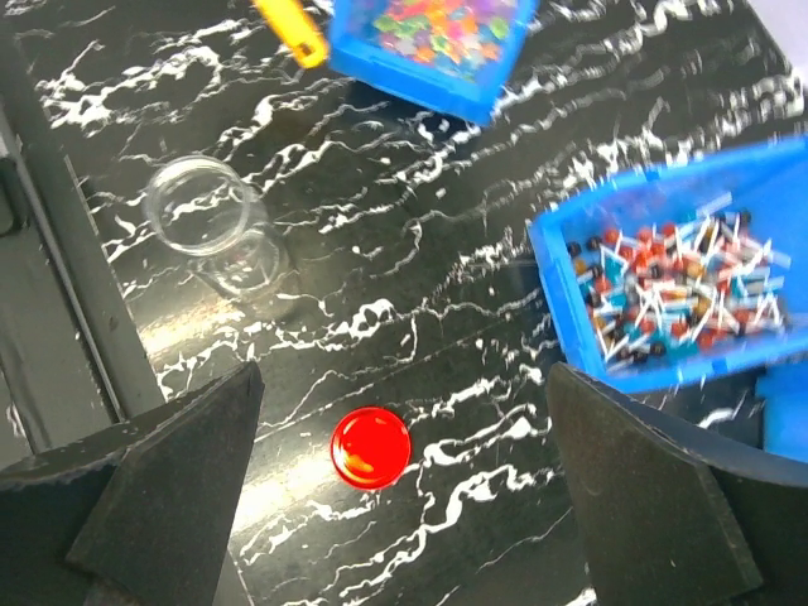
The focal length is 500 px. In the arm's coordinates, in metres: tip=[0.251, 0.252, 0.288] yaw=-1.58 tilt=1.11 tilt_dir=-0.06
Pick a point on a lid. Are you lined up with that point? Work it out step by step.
Lid: pixel (370, 446)
Going straight down, the gripper lands at: (376, 407)
Error right in the image ≈ -0.005 m
Error up in the image ≈ -0.030 m
Image right, in the arm's axes = (cos(yaw), sin(yaw)) = (cos(-1.58), sin(-1.58)) = (-0.009, -1.000)
Image up, in the arm's axes = (-sin(yaw), cos(yaw)) = (1.000, -0.009)
Move = error right * image right + error up * image up = -0.005 * (-0.009, -1.000) + (-0.030) * (1.000, -0.009) = (-0.030, 0.005) m
New position = tip + move = (0.251, 0.252) + (-0.030, 0.005) = (0.221, 0.257) m
Distance to move = sqrt((-0.030)^2 + 0.005^2) = 0.030 m
Lined up (within 0.02 m)? 0.030 >= 0.02, so no
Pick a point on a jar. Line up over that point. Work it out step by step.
Jar: pixel (198, 210)
Going straight down, the gripper lands at: (376, 407)
Error right in the image ≈ -0.129 m
Error up in the image ≈ 0.135 m
Image right, in the arm's axes = (cos(yaw), sin(yaw)) = (cos(-1.58), sin(-1.58)) = (-0.009, -1.000)
Image up, in the arm's axes = (-sin(yaw), cos(yaw)) = (1.000, -0.009)
Move = error right * image right + error up * image up = -0.129 * (-0.009, -1.000) + 0.135 * (1.000, -0.009) = (0.136, 0.128) m
New position = tip + move = (0.251, 0.252) + (0.136, 0.128) = (0.387, 0.380) m
Distance to move = sqrt(0.136^2 + 0.128^2) = 0.187 m
Lined up before the move (within 0.02 m)? 0.187 >= 0.02, so no
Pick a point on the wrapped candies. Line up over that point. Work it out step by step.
Wrapped candies: pixel (669, 284)
Going straight down, the gripper lands at: (376, 407)
Error right in the image ≈ 0.258 m
Error up in the image ≈ 0.104 m
Image right, in the arm's axes = (cos(yaw), sin(yaw)) = (cos(-1.58), sin(-1.58)) = (-0.009, -1.000)
Image up, in the arm's axes = (-sin(yaw), cos(yaw)) = (1.000, -0.009)
Move = error right * image right + error up * image up = 0.258 * (-0.009, -1.000) + 0.104 * (1.000, -0.009) = (0.102, -0.259) m
New position = tip + move = (0.251, 0.252) + (0.102, -0.259) = (0.353, -0.007) m
Distance to move = sqrt(0.102^2 + (-0.259)^2) = 0.278 m
Lined up before the move (within 0.02 m)? 0.278 >= 0.02, so no
